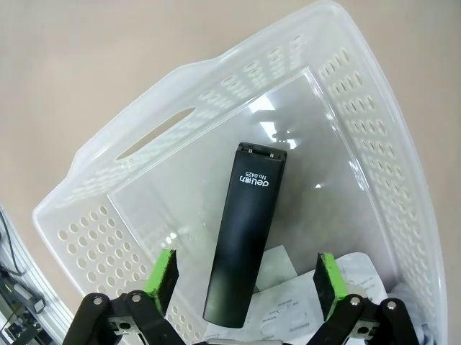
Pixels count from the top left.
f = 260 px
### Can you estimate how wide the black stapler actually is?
30 mm

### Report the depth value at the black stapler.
159 mm

